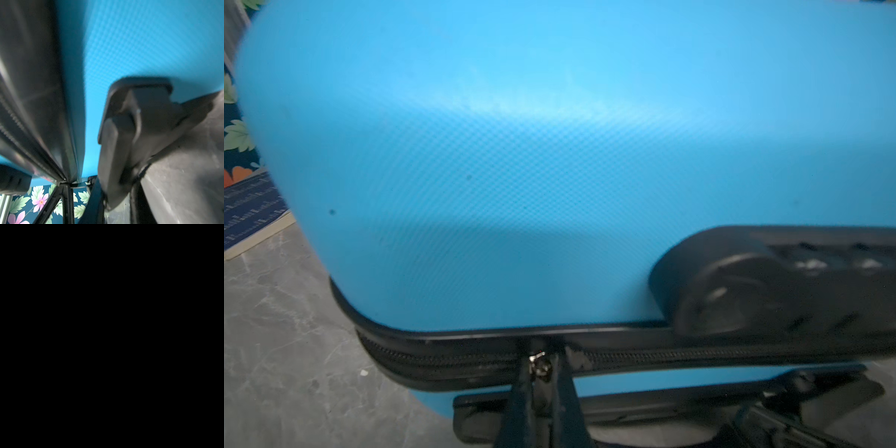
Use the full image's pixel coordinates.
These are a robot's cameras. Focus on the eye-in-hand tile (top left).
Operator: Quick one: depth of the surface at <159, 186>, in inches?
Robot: From the viewpoint of this photo, the surface at <159, 186> is 5.4 inches away.
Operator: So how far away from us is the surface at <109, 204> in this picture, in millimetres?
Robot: The camera is separated from the surface at <109, 204> by 79 millimetres.
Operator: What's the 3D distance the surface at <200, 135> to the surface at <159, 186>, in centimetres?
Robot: The direct distance between the surface at <200, 135> and the surface at <159, 186> works out to 7.7 centimetres.
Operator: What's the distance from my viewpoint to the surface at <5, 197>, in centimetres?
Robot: The range from the camera to the surface at <5, 197> is 54.1 centimetres.
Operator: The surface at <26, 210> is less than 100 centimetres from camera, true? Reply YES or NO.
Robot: YES
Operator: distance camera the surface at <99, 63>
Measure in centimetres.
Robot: The distance from the camera to the surface at <99, 63> is 4.7 centimetres.
